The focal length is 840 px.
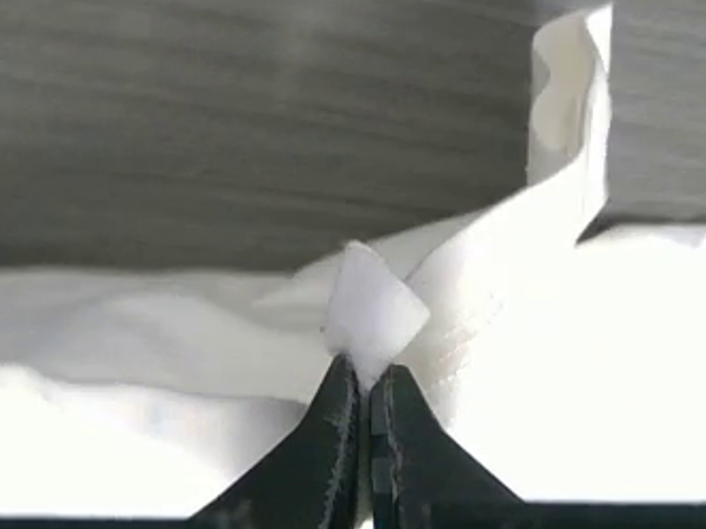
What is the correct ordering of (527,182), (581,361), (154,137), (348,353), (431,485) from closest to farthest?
1. (431,485)
2. (348,353)
3. (154,137)
4. (527,182)
5. (581,361)

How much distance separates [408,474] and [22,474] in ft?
0.680

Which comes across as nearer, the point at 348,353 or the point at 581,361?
the point at 348,353

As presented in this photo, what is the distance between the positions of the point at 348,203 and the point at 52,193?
87mm

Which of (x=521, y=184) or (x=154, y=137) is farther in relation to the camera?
(x=521, y=184)

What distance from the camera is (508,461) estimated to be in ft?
0.987

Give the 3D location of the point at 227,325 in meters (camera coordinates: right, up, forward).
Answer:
(-0.039, -0.019, 0.260)

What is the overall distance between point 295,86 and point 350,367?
0.129m

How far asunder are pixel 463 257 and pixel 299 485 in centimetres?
9.7

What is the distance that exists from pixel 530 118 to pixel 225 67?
0.094m

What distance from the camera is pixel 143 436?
0.259 meters

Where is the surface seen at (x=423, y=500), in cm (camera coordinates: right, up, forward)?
(0.7, -2.3, 8.3)

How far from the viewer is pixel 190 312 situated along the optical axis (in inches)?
10.20

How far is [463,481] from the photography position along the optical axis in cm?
8.9

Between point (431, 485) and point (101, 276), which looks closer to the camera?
point (431, 485)

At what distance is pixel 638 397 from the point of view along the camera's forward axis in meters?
0.309

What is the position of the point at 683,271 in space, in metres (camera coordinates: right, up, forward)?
(0.118, -0.003, 0.292)

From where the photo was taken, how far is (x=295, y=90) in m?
0.246

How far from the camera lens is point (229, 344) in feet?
0.851

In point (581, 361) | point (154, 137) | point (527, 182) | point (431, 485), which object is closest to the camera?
point (431, 485)

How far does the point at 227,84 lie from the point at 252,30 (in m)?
0.017

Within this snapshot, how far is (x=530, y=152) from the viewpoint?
10.23 inches

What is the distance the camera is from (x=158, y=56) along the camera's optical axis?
236 millimetres
